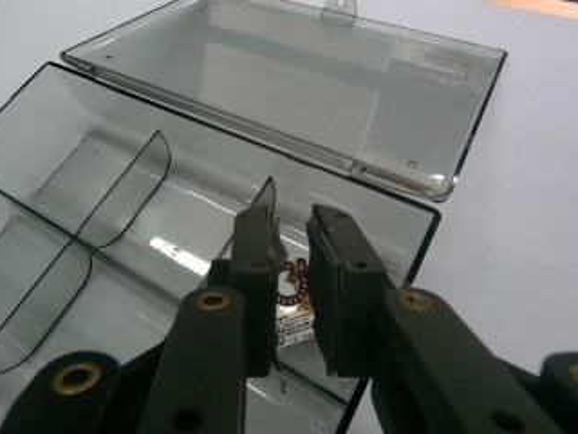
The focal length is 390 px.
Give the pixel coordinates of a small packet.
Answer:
(291, 301)

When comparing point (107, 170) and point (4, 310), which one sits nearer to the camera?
point (4, 310)

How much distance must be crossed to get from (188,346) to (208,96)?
17.4 centimetres

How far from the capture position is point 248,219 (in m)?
0.102

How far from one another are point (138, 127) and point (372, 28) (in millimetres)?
144

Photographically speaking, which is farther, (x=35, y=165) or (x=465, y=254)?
(x=35, y=165)

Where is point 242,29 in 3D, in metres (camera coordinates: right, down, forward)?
(-0.028, -0.113, 0.235)

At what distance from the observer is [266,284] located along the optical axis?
0.262ft

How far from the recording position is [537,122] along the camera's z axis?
19.2 centimetres

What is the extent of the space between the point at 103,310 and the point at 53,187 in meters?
0.077

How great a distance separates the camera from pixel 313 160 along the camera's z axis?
0.136 m

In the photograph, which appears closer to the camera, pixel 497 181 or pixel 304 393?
pixel 304 393

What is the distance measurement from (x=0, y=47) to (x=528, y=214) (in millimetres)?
338

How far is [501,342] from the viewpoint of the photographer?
14.7 centimetres

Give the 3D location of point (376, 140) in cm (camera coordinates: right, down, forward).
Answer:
(4.1, -3.6, 18.8)

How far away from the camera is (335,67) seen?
215mm

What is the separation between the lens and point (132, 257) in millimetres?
169

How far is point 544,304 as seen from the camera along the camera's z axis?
0.499 ft
